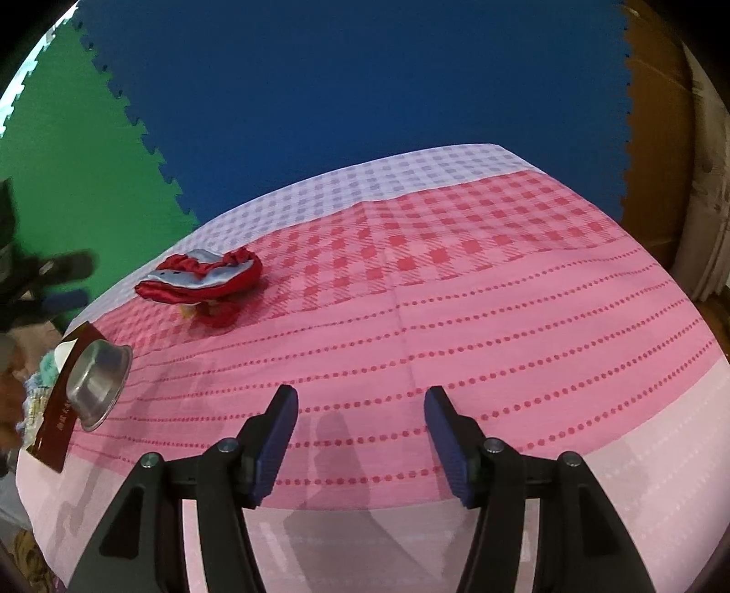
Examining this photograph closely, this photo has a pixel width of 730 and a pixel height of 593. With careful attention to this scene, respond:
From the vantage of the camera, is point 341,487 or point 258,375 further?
point 258,375

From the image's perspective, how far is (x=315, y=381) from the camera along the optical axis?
0.158m

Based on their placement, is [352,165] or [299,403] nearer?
[299,403]

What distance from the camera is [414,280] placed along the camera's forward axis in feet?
0.632

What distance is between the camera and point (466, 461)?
68mm

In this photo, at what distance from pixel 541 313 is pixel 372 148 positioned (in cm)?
37.5

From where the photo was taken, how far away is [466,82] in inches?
12.26

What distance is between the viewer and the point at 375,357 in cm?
15.8

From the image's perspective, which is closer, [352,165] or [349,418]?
[349,418]

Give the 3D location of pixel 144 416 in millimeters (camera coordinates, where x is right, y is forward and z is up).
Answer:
(-183, 176, -88)

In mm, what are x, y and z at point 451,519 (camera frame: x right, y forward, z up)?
(37, 88, -84)

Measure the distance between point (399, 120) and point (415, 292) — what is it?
1.111ft

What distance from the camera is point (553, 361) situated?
0.121 meters

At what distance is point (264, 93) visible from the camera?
0.316 m

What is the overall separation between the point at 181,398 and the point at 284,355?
9.6 centimetres

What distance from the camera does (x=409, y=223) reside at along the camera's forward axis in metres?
0.245

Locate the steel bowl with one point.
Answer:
[98, 386]

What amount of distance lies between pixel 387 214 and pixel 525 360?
0.194 m
